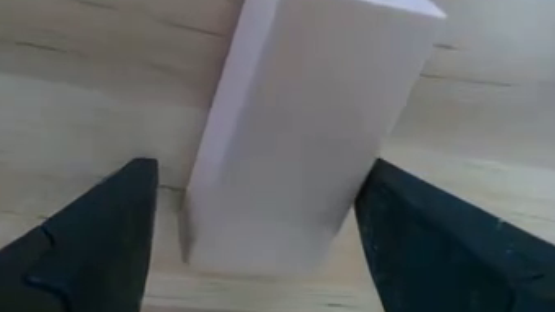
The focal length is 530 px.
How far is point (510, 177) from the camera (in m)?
0.121
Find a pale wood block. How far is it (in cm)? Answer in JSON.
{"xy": [337, 31], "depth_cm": 8.1}
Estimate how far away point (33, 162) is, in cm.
9.7
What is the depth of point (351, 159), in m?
0.093
